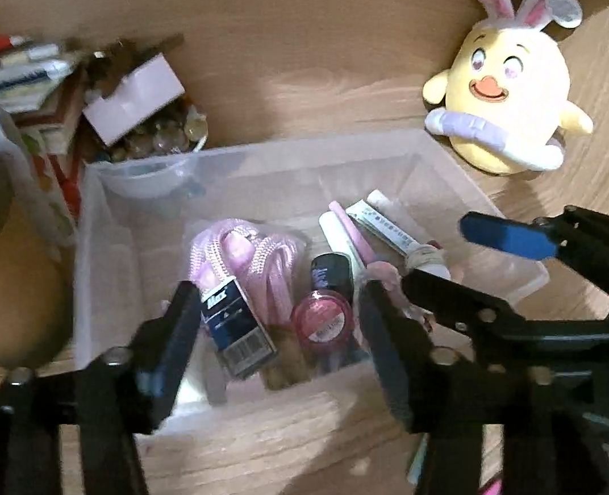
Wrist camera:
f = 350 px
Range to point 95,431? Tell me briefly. Looking through the camera, point 95,431 is about 2.1 inches away.
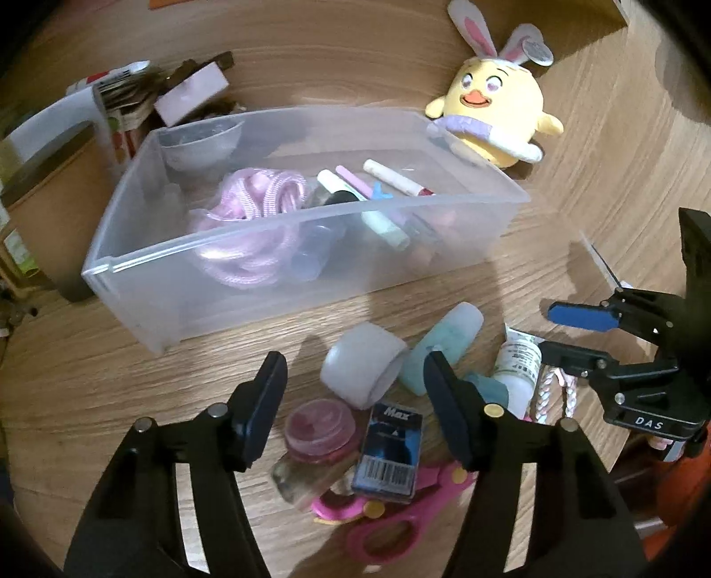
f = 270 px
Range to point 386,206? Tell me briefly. Looking through the camera, point 386,206 is about 4.7 inches away.
